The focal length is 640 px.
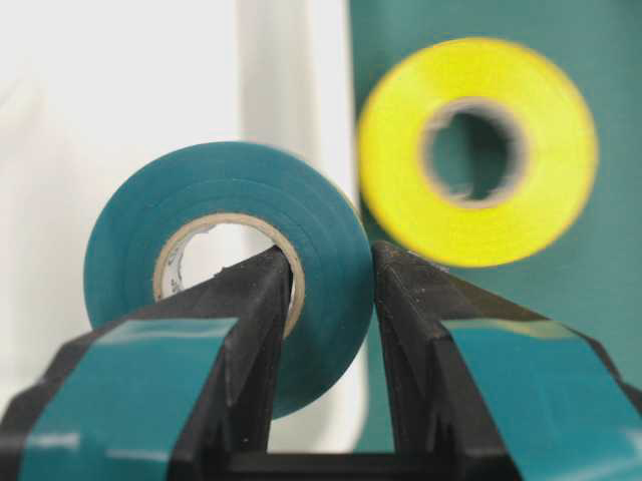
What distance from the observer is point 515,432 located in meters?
0.07

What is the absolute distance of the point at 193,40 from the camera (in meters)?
0.23

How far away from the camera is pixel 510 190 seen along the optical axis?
0.20m

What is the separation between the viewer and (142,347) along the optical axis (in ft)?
0.26

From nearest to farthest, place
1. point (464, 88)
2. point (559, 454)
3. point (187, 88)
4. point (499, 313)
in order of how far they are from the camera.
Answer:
point (559, 454), point (499, 313), point (464, 88), point (187, 88)

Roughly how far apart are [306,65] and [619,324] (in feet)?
0.45

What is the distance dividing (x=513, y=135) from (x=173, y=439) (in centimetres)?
17.2

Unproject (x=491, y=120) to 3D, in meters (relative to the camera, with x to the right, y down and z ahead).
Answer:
(0.062, -0.039, 0.218)

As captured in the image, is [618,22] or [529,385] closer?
[529,385]

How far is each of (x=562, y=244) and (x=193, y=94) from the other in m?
0.14

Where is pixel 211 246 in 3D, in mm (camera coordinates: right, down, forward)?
(-35, 4, 226)

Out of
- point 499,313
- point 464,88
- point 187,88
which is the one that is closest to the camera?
point 499,313

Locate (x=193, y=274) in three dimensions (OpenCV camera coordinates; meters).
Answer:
(-0.041, 0.013, 0.224)

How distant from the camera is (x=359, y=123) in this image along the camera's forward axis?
223mm

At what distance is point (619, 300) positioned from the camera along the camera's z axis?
219mm

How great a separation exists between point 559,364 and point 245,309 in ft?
0.15

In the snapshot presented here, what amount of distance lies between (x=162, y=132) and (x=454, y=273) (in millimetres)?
115

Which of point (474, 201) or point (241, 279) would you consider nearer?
point (241, 279)

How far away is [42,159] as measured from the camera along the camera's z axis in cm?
23.2

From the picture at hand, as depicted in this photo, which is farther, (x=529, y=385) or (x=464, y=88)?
(x=464, y=88)

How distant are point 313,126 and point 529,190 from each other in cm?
7.3

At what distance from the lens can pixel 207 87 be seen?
0.23m

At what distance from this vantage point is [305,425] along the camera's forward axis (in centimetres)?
19.5
